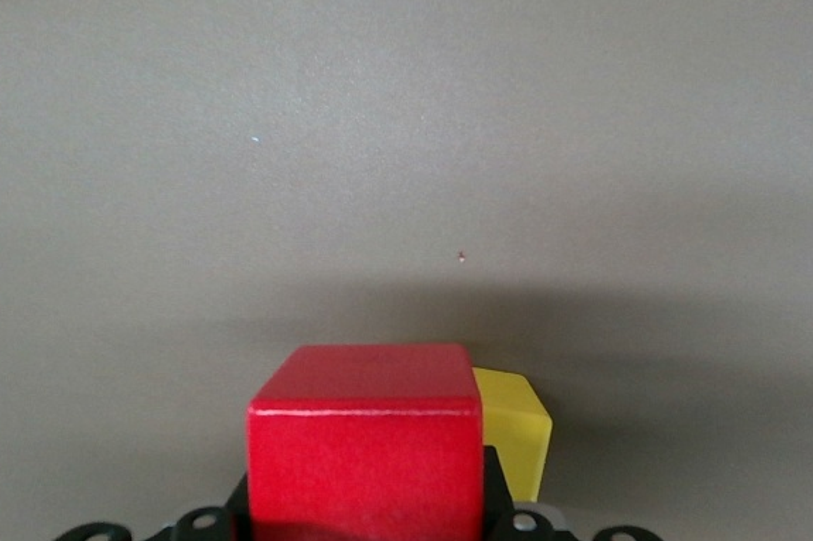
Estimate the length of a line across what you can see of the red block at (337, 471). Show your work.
Actual size ~ 5.0 cm
Edges: (249, 471), (481, 471)
Apparent size = 481 - 249 = 232 px
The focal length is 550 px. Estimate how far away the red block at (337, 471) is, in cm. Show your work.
Depth = focal length * actual size / apparent size = 550 * 5.0 / 232 = 11.9 cm
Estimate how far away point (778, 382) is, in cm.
23.0
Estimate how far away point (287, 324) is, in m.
0.229
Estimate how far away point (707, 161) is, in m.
0.218
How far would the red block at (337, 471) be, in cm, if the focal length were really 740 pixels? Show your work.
Depth = focal length * actual size / apparent size = 740 * 5.0 / 232 = 15.9 cm
